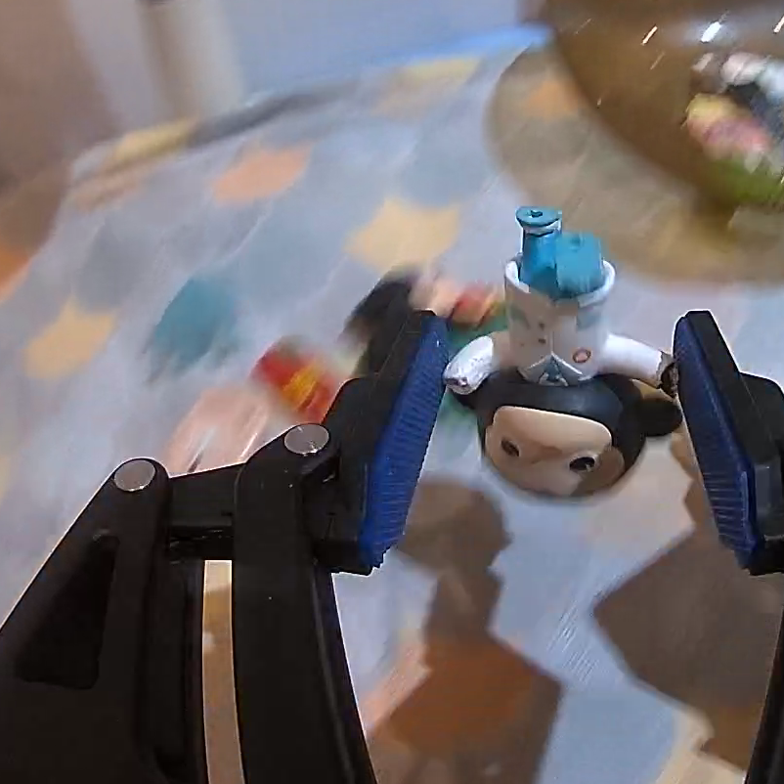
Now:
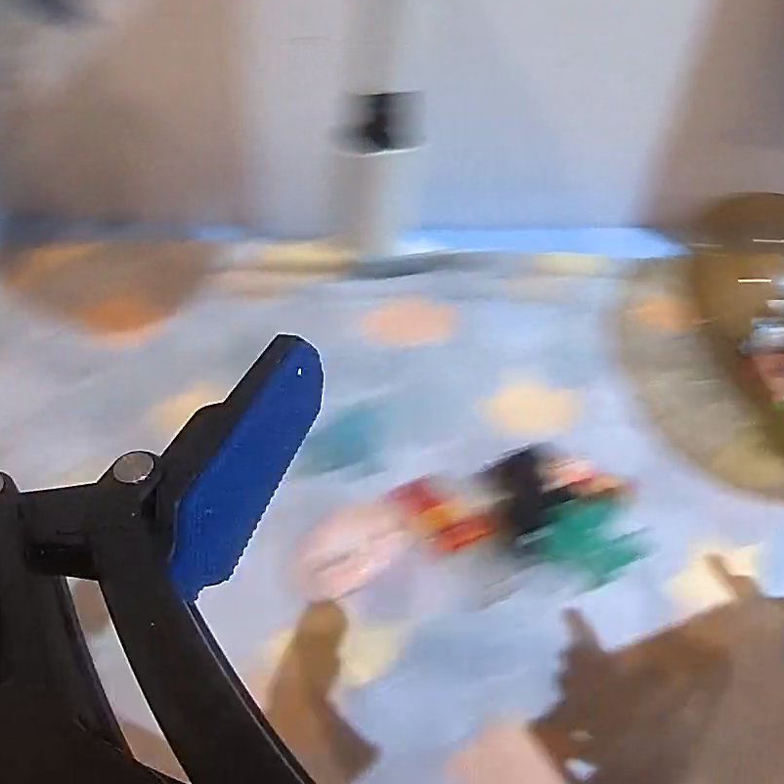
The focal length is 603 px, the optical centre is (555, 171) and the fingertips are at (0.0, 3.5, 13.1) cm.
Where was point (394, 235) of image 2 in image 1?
[224, 85]
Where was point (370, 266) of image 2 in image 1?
[209, 128]
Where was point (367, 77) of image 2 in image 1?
out of view
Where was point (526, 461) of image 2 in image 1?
[400, 295]
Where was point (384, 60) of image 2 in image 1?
out of view
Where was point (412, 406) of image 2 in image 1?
[265, 265]
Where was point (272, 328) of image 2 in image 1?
[123, 227]
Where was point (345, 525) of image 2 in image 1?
[206, 416]
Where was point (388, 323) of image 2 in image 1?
[236, 182]
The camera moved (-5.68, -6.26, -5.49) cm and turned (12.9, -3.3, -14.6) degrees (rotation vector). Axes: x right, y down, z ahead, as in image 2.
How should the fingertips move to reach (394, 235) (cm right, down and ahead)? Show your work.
Same point in image 1: (224, 85)
Lens distortion: too large to triangulate
Estimated depth: about 37.6 cm
Right of the camera: about -10.3 cm
Down from the camera: about 4.1 cm
Offset = (right, down, depth) - fingertips = (-10.3, 4.1, 37.6) - (0.0, 3.5, 13.1) = (-10.3, 0.6, 24.5) cm
Would closing now pinch that exact spot? no
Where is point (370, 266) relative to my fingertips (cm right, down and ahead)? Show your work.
Same point in image 1: (209, 128)
Lens distortion: too large to triangulate
Estimated depth: about 37.0 cm
Right of the camera: about -11.9 cm
Down from the camera: about 6.1 cm
Offset = (right, down, depth) - fingertips = (-11.9, 6.1, 37.0) - (0.0, 3.5, 13.1) = (-11.9, 2.6, 23.9) cm
Would closing now pinch that exact spot? no
